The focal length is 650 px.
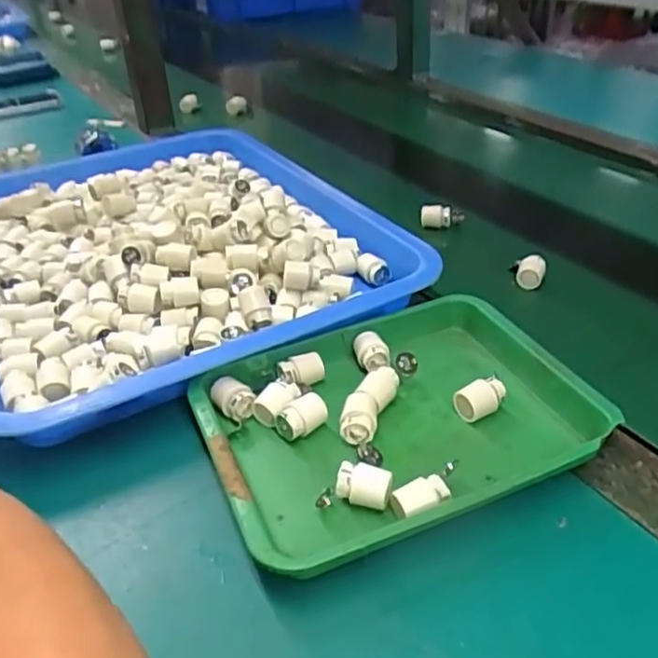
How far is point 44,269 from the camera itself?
1.780 feet

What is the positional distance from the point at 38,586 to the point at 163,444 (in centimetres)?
16.5

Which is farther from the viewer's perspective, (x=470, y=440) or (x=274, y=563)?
(x=470, y=440)

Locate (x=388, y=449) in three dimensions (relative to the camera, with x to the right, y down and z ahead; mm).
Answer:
(35, 70, 380)

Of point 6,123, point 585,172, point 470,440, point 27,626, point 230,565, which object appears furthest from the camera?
point 6,123

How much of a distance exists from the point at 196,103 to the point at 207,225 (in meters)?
0.583

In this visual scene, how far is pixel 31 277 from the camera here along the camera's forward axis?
530mm

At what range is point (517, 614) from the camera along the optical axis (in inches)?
11.52

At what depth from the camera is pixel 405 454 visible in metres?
0.376

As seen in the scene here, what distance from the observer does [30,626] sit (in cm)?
22.2

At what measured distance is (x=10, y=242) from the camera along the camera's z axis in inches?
23.27

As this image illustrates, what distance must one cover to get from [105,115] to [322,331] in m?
0.742

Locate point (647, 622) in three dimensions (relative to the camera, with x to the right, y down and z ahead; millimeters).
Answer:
(139, 128, 284)

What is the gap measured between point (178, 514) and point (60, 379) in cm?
13.7

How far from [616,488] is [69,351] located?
0.348 meters

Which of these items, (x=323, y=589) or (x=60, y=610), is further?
(x=323, y=589)

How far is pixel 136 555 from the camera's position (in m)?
0.333

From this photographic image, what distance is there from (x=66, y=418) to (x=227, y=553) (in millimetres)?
121

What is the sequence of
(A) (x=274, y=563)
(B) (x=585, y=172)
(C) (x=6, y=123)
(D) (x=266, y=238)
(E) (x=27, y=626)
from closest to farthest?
(E) (x=27, y=626) < (A) (x=274, y=563) < (D) (x=266, y=238) < (B) (x=585, y=172) < (C) (x=6, y=123)

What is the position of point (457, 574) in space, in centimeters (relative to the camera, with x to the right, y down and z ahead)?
(6.1, 11.7, 31.2)

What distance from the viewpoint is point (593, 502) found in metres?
0.343

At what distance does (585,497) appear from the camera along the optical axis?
0.347m

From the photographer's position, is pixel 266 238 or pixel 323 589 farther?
pixel 266 238
